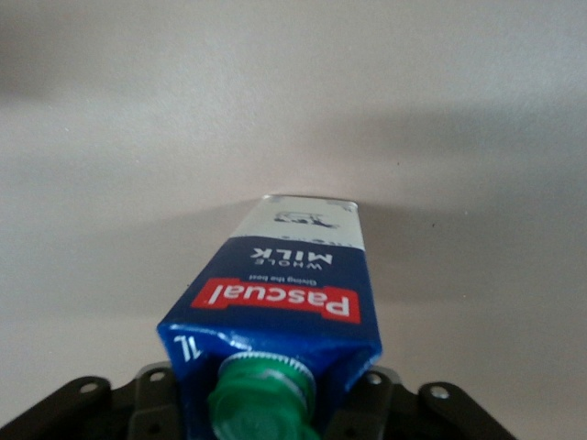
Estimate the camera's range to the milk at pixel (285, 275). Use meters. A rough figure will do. Roughly 0.14 meters from the viewpoint.
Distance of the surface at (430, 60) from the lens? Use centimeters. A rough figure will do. About 25 centimeters from the camera.
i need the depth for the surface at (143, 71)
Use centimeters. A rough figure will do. Maybe 27 centimeters.
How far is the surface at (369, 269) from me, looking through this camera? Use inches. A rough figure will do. I'd estimate 12 inches.
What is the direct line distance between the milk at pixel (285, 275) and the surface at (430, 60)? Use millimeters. roughly 204 millimeters
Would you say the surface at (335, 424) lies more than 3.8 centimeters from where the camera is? yes
